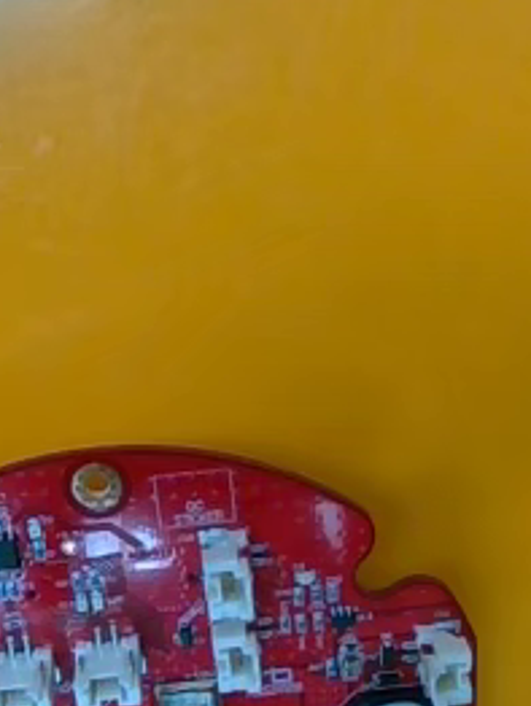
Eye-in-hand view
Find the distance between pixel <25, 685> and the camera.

around 12.5 centimeters

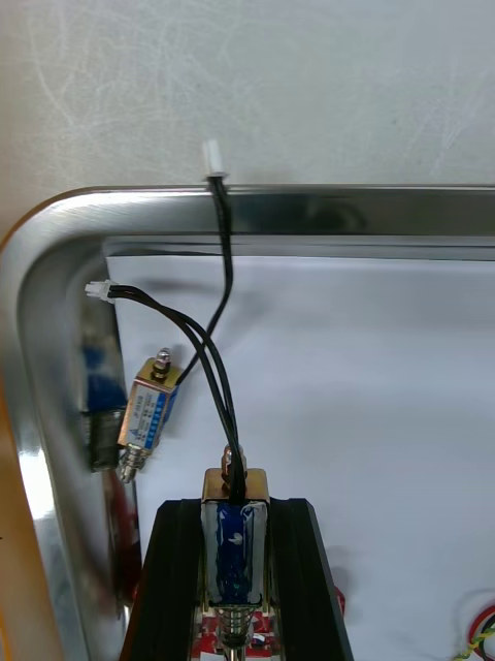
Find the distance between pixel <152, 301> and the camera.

around 13.5 centimeters

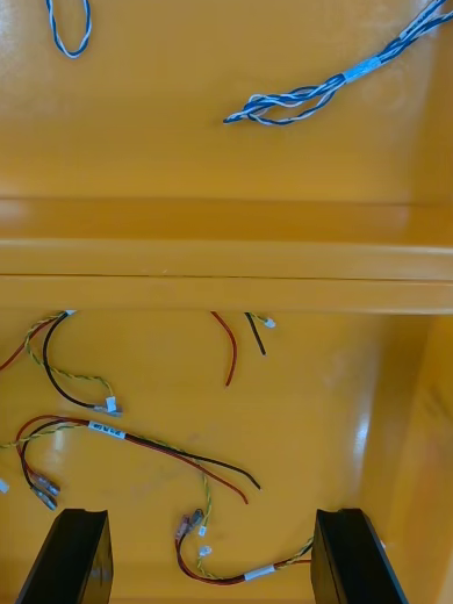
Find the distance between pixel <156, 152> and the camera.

around 22.6 centimeters

